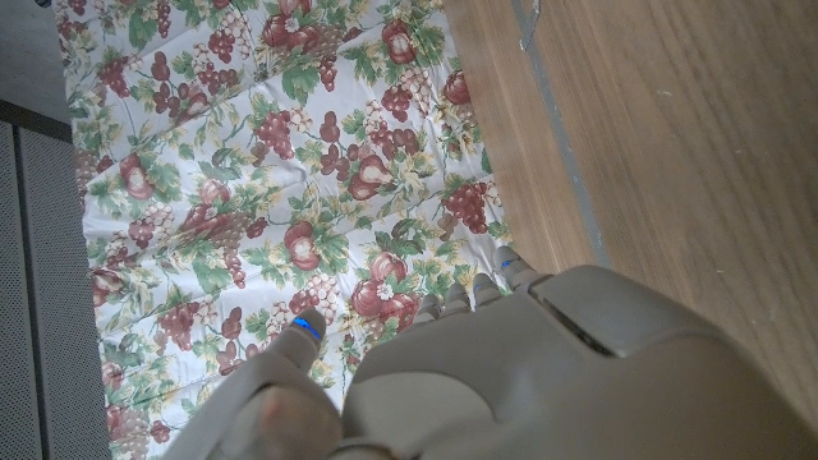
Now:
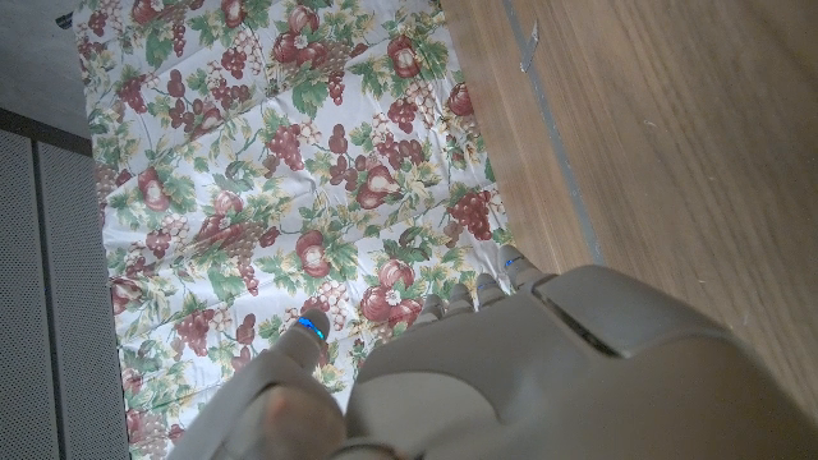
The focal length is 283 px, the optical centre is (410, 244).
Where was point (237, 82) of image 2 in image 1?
[224, 66]
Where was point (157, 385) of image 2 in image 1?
[139, 380]
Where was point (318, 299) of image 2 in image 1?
[308, 293]
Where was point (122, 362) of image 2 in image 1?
[102, 356]
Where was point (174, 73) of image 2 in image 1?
[158, 55]
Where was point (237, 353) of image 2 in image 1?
[222, 347]
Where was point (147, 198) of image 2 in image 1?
[129, 186]
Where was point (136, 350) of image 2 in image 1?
[117, 344]
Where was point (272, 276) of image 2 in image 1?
[260, 268]
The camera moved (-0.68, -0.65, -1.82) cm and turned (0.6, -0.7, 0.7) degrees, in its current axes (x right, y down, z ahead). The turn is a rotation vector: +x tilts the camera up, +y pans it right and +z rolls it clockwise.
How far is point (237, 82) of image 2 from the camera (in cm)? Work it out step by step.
Same point in image 1: (224, 66)
Lens distortion: small, but non-square pixels can throw off triangulation
Estimated depth ≈ 64.3 cm
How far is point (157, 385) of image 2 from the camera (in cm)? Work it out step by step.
Same point in image 1: (139, 380)
Lens distortion: small, but non-square pixels can throw off triangulation
Estimated depth ≈ 57.7 cm
